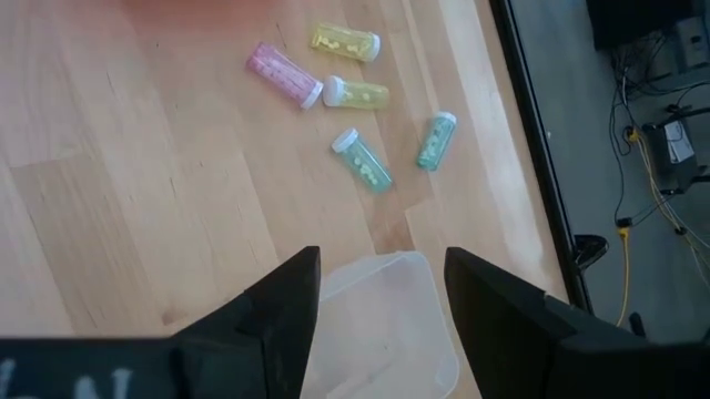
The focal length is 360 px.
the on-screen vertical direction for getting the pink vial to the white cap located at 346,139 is down
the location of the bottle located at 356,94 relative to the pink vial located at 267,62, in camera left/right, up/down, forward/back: 0.073 m right, 0.016 m down and 0.036 m forward
